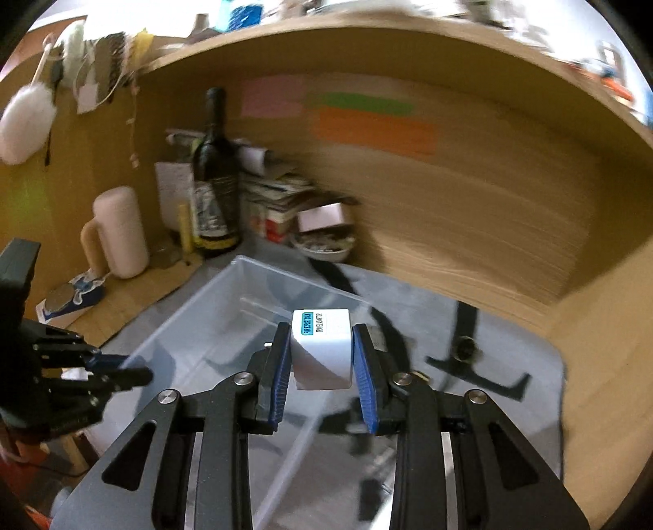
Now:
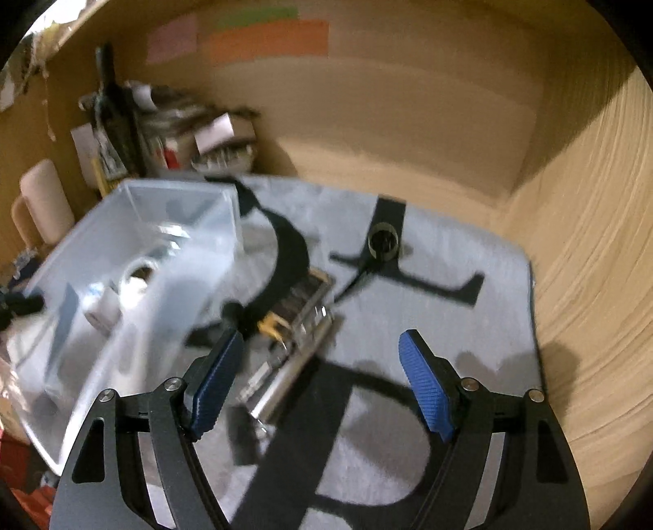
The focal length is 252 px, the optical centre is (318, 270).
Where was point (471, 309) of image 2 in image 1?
[519, 402]
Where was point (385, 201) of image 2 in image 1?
[462, 306]
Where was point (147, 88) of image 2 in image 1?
[258, 150]
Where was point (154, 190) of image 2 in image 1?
[279, 277]
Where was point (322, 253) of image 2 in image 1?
[419, 355]
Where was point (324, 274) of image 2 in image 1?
[423, 375]
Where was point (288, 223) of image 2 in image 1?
[388, 322]
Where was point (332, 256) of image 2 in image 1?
[427, 358]
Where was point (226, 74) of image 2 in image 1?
[331, 153]
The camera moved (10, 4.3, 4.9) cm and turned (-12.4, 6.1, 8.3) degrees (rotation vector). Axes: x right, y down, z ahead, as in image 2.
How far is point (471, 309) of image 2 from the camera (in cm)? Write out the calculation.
Same point in image 1: (519, 402)
Lens distortion: too large to triangulate
Depth ≈ 21.5 cm
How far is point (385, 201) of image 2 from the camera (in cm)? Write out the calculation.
Same point in image 1: (462, 306)
Lens distortion: too large to triangulate
Depth ≈ 32.8 cm
